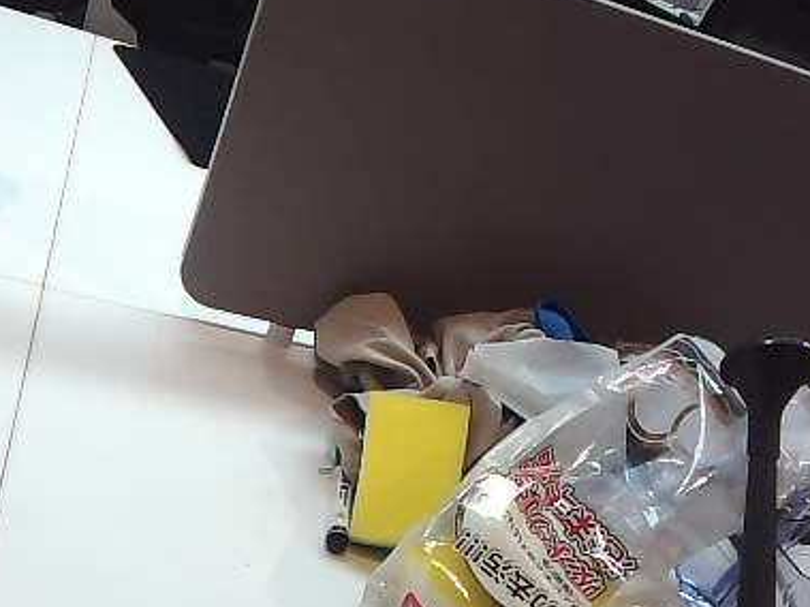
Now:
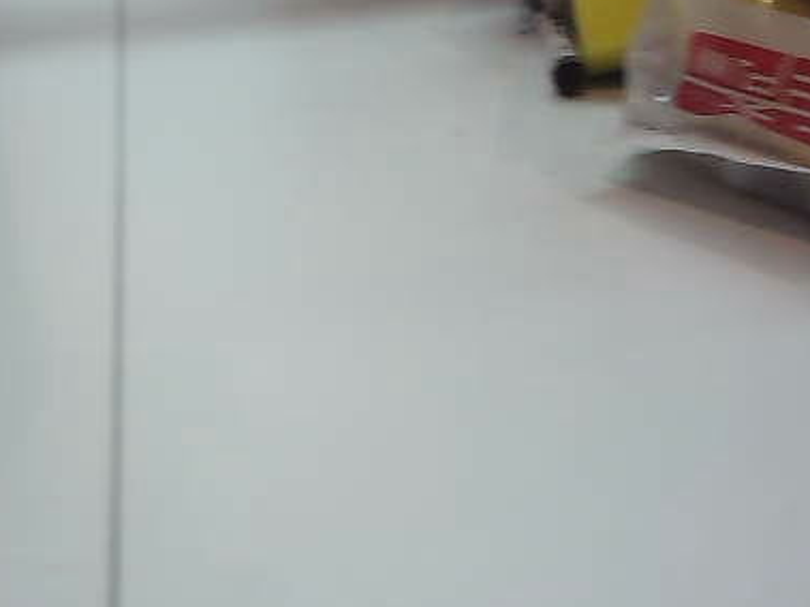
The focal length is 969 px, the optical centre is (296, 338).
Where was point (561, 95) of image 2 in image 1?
[328, 551]
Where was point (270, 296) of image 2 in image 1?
out of view
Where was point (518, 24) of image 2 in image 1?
[323, 461]
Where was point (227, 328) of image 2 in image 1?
out of view
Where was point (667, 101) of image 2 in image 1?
out of view
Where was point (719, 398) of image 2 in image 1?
out of view
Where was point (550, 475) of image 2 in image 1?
out of view
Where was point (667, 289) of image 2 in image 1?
out of view
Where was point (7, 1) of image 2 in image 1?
out of view
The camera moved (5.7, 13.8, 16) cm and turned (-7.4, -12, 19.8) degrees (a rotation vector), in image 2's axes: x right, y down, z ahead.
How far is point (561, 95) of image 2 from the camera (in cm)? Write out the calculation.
Match in image 1: (328, 551)
Lens distortion: small
Corrected for the turn = (328, 551) rotated by (7.4, 12, -19.8) degrees = (580, 371)
Disparity in y = 371 - 95 = 276 px
Pixels from centre = 371 - 338 = 33 px
Depth = (focal length × move down - pixels from centre × move ahead) / disparity = (969 × 13.8 - 33 × 16) / 276 = (13372.2 - 528) / 276 = 12844.2 / 276 = 46.5 cm
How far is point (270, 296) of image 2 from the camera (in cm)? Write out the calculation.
Match in image 1: out of view, so can't triangulate
Depth ≈ 35.1 cm
